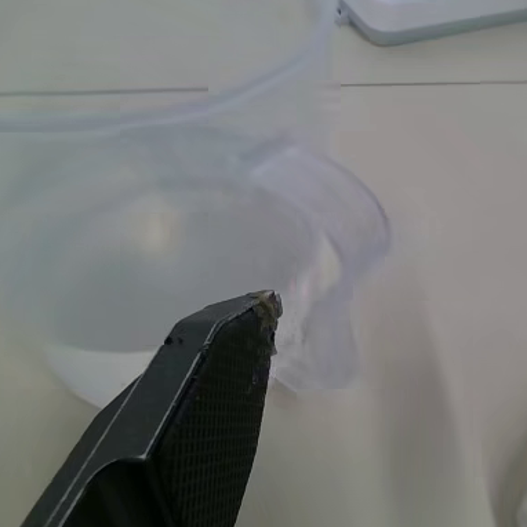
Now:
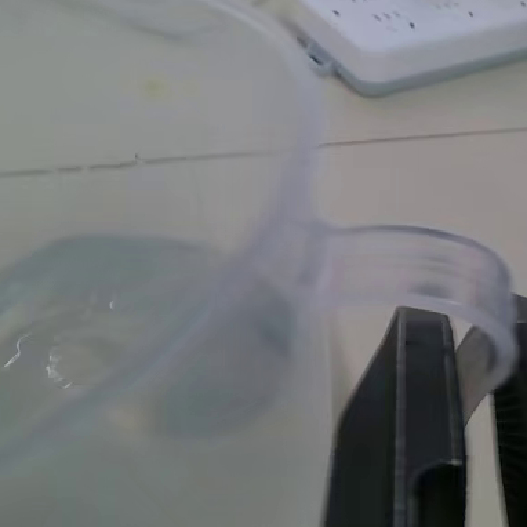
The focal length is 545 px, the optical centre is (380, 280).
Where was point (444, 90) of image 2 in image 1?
[451, 43]
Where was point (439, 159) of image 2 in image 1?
[437, 103]
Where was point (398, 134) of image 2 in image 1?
[402, 79]
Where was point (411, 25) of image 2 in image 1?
out of view
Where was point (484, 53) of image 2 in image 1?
[491, 9]
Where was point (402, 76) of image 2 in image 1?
[411, 27]
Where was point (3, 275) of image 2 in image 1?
[55, 171]
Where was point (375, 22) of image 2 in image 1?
out of view
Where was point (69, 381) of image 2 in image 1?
[108, 253]
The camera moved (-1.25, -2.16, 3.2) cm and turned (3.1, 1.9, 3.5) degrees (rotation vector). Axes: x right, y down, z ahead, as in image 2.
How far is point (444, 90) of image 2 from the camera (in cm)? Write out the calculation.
Match in image 1: (451, 43)
Lens distortion: small
With the camera's turn undone = (451, 43) rotated by (-3.1, -1.9, -3.5) degrees = (418, 75)
Shift in x = 418 - 444 = -26 px
Pixels from centre = 418 - 380 = 38 px
Depth = (focal length * move right - pixels from centre * move ahead) / shift = (545 * (-1.25) - 38 * 3.2) / (-26) = (-681.25 - 121.6) / (-26) = -802.85 / (-26) = 30.9 cm
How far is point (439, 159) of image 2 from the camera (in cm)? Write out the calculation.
Match in image 1: (437, 103)
Lens distortion: small
With the camera's turn undone = (437, 103) rotated by (-3.1, -1.9, -3.5) degrees = (408, 133)
Shift in x = 408 - 439 = -31 px
Pixels from centre = 408 - 380 = 28 px
Depth = (focal length * move right - pixels from centre * move ahead) / shift = (545 * (-1.25) - 28 * 3.2) / (-31) = (-681.25 - 89.6) / (-31) = -770.85 / (-31) = 24.9 cm
